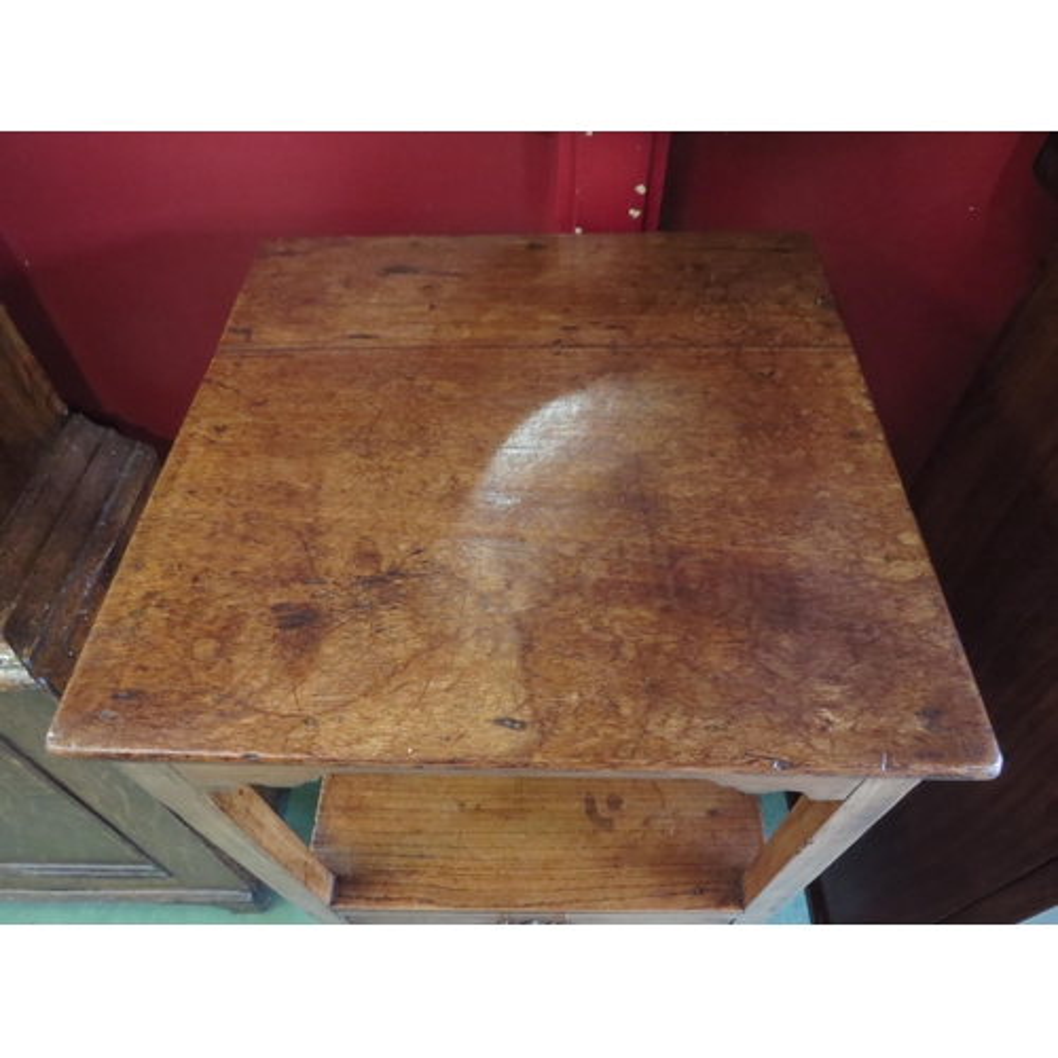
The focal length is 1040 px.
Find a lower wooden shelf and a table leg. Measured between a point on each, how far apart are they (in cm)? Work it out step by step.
Lower wooden shelf: pixel (536, 849), depth ≈ 84.2 cm
Table leg: pixel (246, 836), depth ≈ 69.5 cm
Offset across the image ≈ 20.1 cm
Depth offset = 84.2 - 69.5 = 14.7 cm
Straight-line distance = sqrt(offset across the image^2 + depth offset^2) = sqrt(20.1^2 + 14.7^2) = 24.9 cm
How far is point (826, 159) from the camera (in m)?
0.785
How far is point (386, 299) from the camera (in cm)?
72.8
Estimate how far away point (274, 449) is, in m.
0.651
